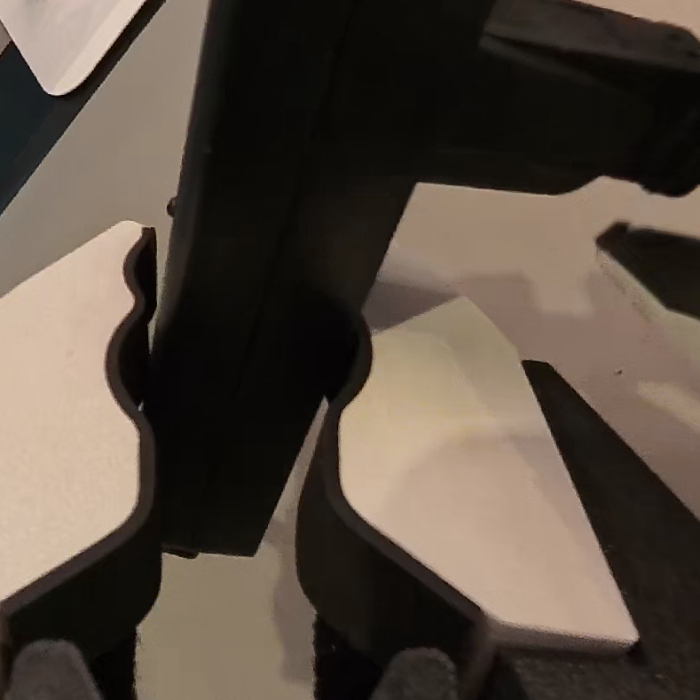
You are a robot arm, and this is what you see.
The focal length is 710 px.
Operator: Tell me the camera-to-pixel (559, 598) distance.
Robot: 72 mm
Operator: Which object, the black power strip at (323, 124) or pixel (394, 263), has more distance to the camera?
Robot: pixel (394, 263)
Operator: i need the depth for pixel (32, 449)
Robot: 76 mm
